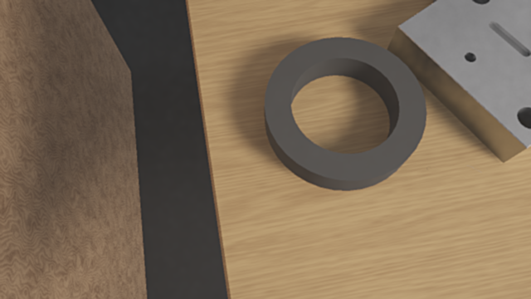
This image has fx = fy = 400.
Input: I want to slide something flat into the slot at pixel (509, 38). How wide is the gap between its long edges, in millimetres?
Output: 8 mm
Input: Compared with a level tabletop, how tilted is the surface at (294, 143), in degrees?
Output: 0°
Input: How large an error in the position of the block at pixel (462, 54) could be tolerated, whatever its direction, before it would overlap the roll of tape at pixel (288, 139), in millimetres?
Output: 15 mm
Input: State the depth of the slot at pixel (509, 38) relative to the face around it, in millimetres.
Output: 3 mm
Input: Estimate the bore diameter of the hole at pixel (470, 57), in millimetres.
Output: 9 mm
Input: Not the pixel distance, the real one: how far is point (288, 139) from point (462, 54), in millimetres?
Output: 143 mm
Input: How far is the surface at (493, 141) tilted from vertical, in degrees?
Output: 0°
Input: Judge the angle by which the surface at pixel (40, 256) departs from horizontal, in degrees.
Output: 90°
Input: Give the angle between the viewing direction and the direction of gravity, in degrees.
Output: 22°
